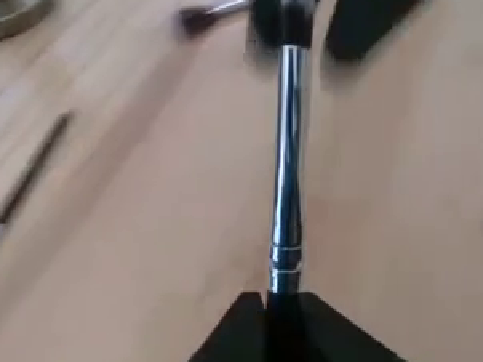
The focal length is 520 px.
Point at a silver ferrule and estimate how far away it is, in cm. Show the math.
Pixel: (291, 112)
Endpoints: (284, 294), (293, 47)
Size in the image = sqrt((293 - 284)^2 + (294 - 47)^2) = 247 px
Actual size: about 4.6 cm
Distance from the camera = focal length * actual size / size in the image = 520 * 4.6 / 247 = 9.7 cm
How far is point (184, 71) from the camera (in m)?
0.37
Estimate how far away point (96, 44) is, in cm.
41.4
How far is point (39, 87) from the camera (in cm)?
38.9
